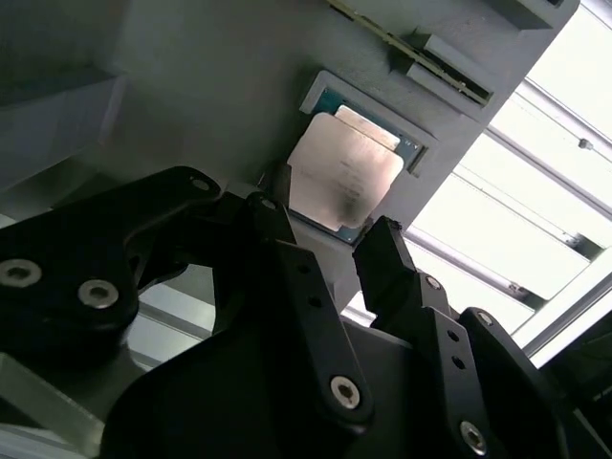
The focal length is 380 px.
Q1. Estimate depth: point (x=142, y=250).
A) 88 mm B) 42 mm
A1. A)

Q2. Estimate depth: point (x=607, y=349).
A) 847 mm B) 1307 mm
A2. B)

Q3. Estimate depth: point (x=448, y=90).
A) 483 mm B) 134 mm C) 206 mm D) 315 mm
A3. B)

Q4. Estimate depth: point (x=356, y=205).
A) 254 mm B) 68 mm C) 164 mm D) 106 mm
A4. C)

Q5. Estimate depth: point (x=466, y=190).
A) 265 mm B) 183 mm
A5. B)

